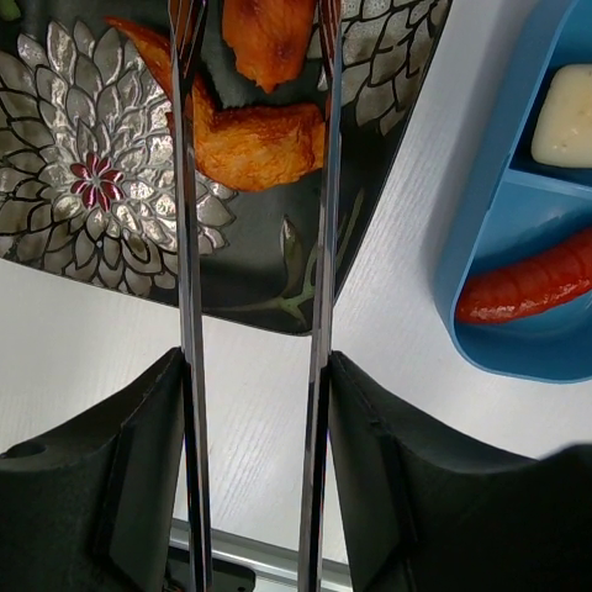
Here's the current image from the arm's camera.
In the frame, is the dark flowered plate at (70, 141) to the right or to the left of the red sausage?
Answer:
left
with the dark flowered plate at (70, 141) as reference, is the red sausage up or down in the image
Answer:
down
